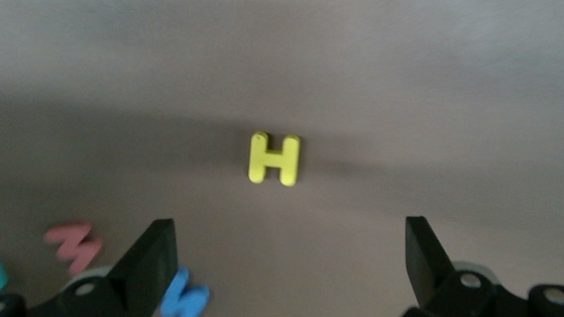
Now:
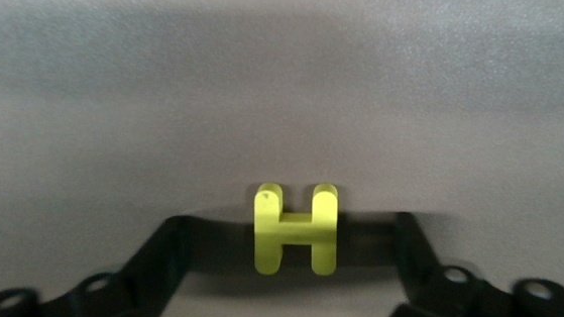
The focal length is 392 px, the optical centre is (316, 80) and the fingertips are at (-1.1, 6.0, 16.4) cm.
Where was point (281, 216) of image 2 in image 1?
[266, 150]
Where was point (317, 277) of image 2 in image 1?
[285, 186]
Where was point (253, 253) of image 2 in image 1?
[248, 168]
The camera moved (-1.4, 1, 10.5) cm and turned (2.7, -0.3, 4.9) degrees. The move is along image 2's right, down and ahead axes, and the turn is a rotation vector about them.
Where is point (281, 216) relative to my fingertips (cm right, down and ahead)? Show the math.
In image 1: (266, 150)
Lens distortion: small
Corrected for the turn = (266, 150) rotated by (-2.7, 0.3, -4.9) degrees = (275, 173)
Parallax in y = 173 - 216 = -43 px
Pixels from centre = 173 - 80 = 93 px
Depth = (focal length · move down - pixels from centre · move ahead) / parallax = (392 · 1 - 93 · 10.5) / (-43) = (392 - 976.5) / (-43) = -584.5 / (-43) = 13.6 cm
Right of the camera = (x - centre x) · depth / focal length = (281 - 316) · 13.6 / 392 = -1.2 cm
Down from the camera = (y - centre y) · depth / focal length = (216 - 80) · 13.6 / 392 = 4.7 cm
From the fingertips = (right, down, depth) - fingertips = (-1.2, 4.7, 13.6) - (-1.1, 6.0, 16.4) = (-0.1, -1.3, -2.8) cm
Between the fingers? maybe
